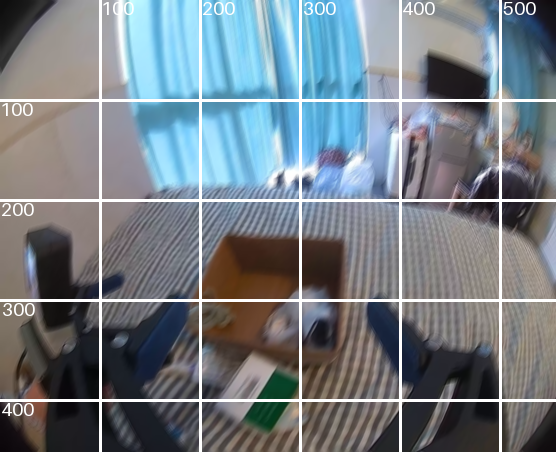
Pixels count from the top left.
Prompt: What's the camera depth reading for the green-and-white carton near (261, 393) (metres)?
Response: 0.202 metres.

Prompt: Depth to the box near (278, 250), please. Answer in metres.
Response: Around 0.383 metres.

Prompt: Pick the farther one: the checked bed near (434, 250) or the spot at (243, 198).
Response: The spot at (243, 198) lies farther out.

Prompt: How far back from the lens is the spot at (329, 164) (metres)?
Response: 1.943 metres, roughly.

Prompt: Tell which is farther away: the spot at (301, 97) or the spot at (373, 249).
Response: The spot at (301, 97) is further.

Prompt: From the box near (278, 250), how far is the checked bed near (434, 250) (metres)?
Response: Roughly 0.354 metres in a straight line.

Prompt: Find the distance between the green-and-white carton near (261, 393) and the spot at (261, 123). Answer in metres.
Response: Roughly 1.919 metres.

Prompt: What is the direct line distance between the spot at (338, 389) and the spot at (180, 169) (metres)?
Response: Close to 1.121 metres.

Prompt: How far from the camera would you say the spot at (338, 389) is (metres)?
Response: 0.259 metres.

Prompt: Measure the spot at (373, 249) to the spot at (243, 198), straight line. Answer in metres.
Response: Around 0.399 metres, point to point.

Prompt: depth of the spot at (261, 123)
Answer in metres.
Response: Estimated at 1.724 metres.

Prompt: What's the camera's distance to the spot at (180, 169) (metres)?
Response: Depth: 1.009 metres.

